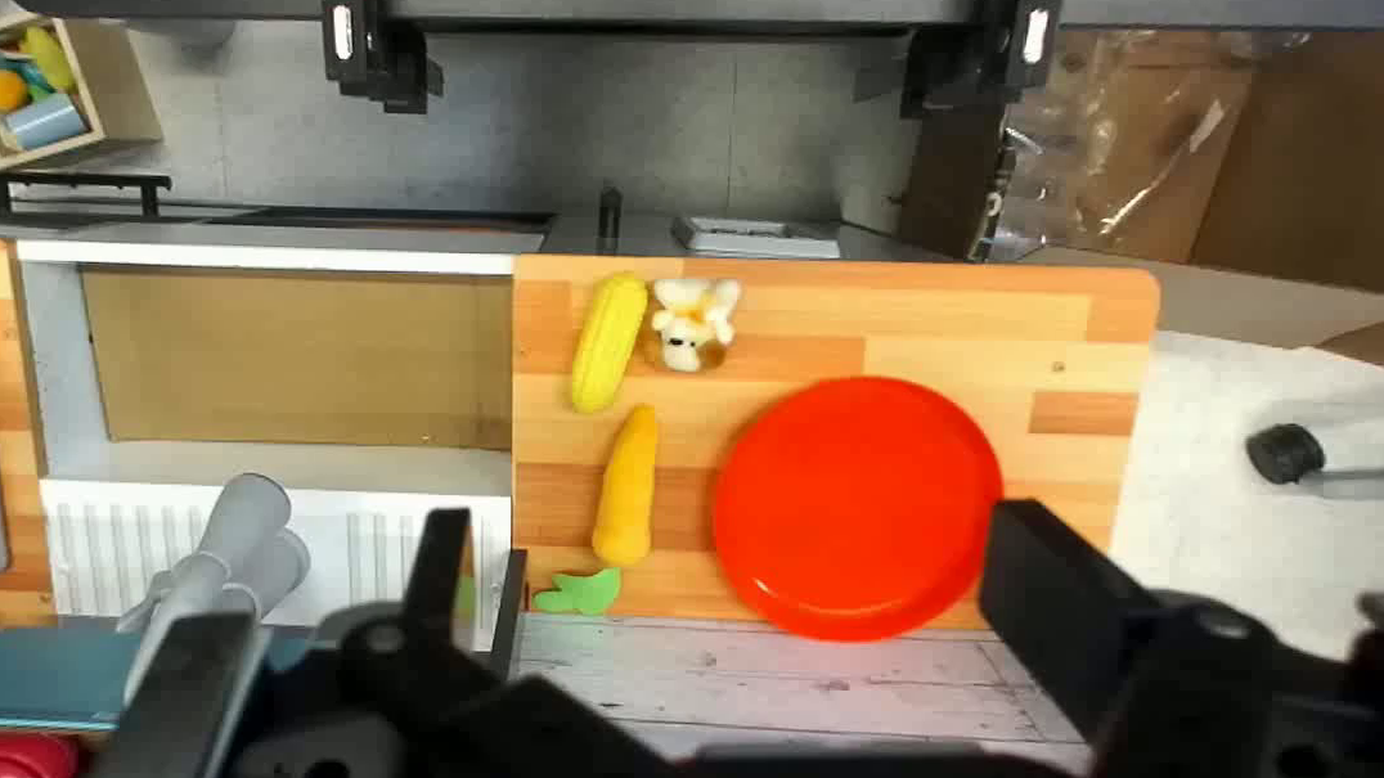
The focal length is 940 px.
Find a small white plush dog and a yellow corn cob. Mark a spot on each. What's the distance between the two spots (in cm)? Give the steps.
Small white plush dog: pixel (695, 315), depth: about 55.1 cm
Yellow corn cob: pixel (615, 315), depth: about 55.4 cm
Offset across the image: about 4.6 cm
Depth offset = 55.4 - 55.1 = 0.3 cm
Total distance = sqrt(offset across the image^2 + depth offset^2) = sqrt(4.6^2 + 0.3^2) = 4.6 cm
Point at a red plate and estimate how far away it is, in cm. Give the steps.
Pixel: (861, 473)
Edges: (818, 637), (889, 379)
Apparent size = sqrt((889 - 818)^2 + (637 - 379)^2) = 268 px
Physical size: about 18.1 cm
Distance from the camera = focal length * physical size / apparent size = 940 * 18.1 / 268 = 63.5 cm
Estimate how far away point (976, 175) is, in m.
0.804
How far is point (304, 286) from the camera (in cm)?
67.9
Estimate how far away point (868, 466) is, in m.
0.614
